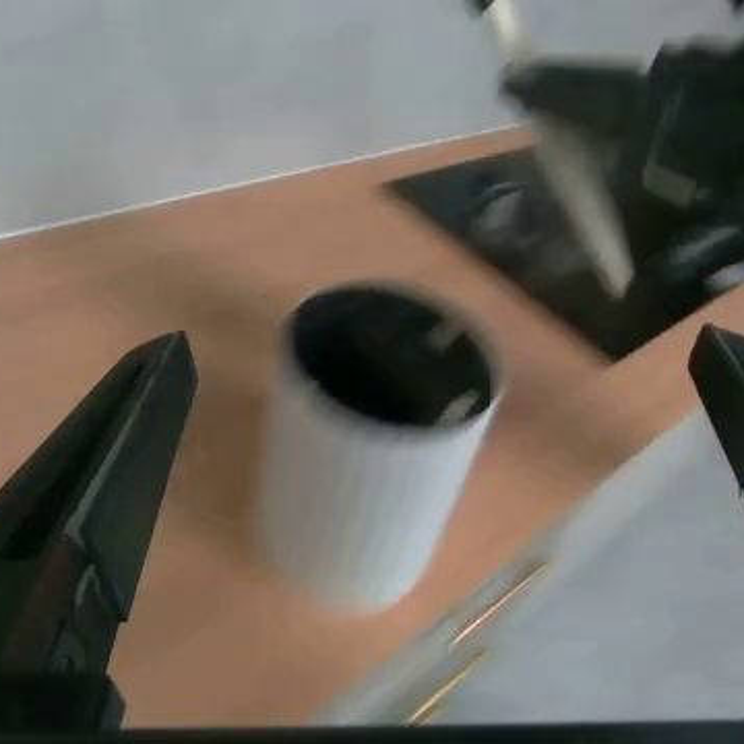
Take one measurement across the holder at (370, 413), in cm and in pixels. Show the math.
Actual size ~ 21.8 cm
Opposite edges: (297, 584), (422, 296)
Size in the image = sqrt((422 - 297)**2 + (584 - 296)**2) = 314 px
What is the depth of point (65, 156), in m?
0.68
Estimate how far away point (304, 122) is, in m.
0.88
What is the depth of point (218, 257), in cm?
74.6
